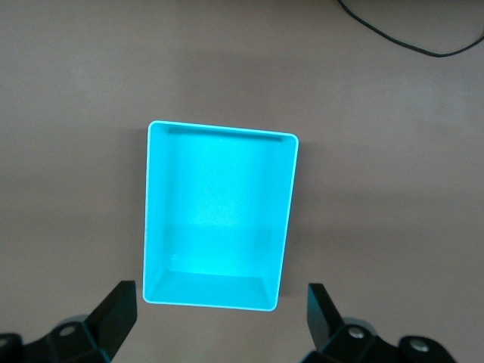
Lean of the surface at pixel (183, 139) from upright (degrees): 89
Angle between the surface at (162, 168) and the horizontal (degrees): 86
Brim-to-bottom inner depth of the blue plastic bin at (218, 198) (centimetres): 10
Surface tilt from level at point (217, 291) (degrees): 87
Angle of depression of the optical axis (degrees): 79
